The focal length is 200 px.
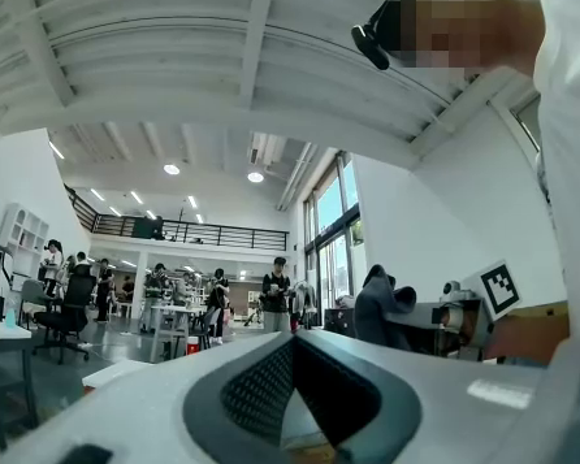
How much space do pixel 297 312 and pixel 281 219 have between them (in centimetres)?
411.6

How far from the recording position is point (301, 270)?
6.518 meters

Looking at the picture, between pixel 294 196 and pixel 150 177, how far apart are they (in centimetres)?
615.6

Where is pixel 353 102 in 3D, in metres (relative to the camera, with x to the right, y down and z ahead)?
(0.598, -1.238, 1.627)

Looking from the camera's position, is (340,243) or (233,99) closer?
(233,99)

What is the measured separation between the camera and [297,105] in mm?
1660

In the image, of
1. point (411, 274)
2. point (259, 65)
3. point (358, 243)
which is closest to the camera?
point (259, 65)

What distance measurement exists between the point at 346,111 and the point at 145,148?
813.3 centimetres

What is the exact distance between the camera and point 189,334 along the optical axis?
2256mm

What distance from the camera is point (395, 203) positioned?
2.447 metres

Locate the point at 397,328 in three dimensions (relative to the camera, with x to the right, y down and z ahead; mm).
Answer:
(129, 115, 203)

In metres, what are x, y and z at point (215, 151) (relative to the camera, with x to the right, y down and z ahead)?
(-2.791, -3.046, 6.797)

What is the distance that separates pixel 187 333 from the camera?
7.184 feet

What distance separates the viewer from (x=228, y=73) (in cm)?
135.4

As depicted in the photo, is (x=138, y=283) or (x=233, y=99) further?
(x=138, y=283)

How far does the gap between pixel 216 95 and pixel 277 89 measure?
1.783 ft

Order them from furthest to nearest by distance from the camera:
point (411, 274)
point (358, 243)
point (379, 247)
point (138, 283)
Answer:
point (138, 283) > point (358, 243) > point (379, 247) > point (411, 274)

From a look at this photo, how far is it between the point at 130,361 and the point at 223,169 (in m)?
8.079

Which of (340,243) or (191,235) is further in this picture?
(191,235)

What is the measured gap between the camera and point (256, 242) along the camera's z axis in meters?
7.567

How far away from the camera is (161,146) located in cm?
639.7

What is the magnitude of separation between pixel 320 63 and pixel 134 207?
30.600ft

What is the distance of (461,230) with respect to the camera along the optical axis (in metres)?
1.517
